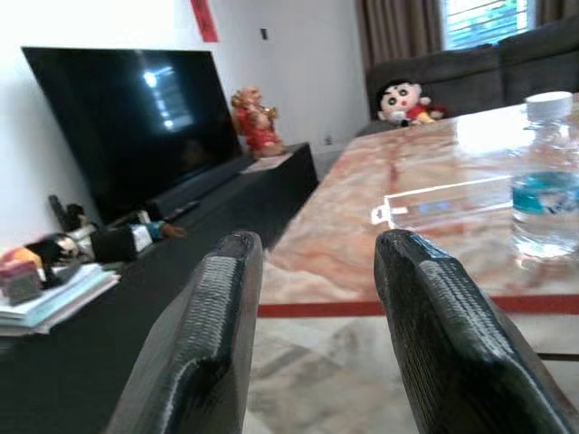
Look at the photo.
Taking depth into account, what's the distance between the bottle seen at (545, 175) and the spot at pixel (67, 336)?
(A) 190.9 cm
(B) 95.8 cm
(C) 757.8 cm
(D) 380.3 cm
B
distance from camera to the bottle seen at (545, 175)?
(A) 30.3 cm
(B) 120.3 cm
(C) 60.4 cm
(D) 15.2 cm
A
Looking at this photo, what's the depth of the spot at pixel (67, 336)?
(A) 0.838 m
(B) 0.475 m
A
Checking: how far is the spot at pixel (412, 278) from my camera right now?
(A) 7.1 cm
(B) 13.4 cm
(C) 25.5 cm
A
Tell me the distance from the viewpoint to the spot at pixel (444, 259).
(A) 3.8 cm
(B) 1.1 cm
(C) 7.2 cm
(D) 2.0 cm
C
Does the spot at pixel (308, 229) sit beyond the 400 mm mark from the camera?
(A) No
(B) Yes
B
